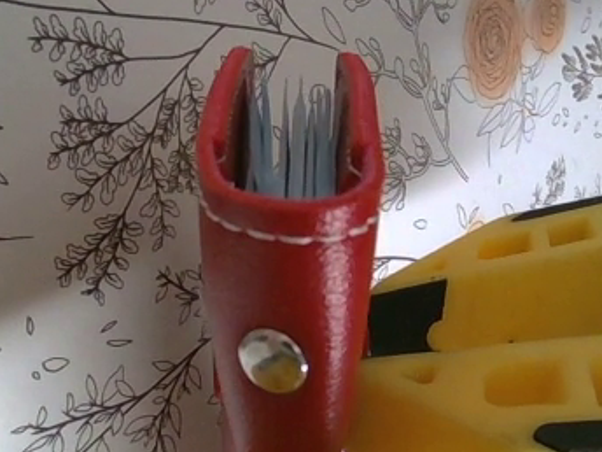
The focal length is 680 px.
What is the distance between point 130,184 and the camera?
13.4 cm

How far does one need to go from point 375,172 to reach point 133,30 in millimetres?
86

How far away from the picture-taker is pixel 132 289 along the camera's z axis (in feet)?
0.450

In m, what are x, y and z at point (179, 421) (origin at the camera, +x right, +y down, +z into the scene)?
(-0.027, 0.044, 0.150)

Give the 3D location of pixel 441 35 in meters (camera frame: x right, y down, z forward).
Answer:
(0.042, -0.056, 0.207)

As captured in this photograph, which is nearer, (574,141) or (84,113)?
(84,113)

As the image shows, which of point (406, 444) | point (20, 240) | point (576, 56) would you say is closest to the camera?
point (406, 444)

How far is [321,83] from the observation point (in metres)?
0.171

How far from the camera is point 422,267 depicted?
13.2 centimetres

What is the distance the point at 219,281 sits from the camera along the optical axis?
0.062 m

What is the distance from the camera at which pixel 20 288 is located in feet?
0.392

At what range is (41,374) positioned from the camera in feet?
0.408

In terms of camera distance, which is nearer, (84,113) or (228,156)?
(228,156)

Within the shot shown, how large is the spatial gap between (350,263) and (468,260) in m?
0.075

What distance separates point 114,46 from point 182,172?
29mm

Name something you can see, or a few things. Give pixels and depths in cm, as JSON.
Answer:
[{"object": "holder", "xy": [289, 277], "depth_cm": 5.8}]

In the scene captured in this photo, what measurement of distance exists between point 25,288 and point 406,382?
0.229 ft

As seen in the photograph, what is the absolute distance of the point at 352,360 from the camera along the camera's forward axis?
0.215ft
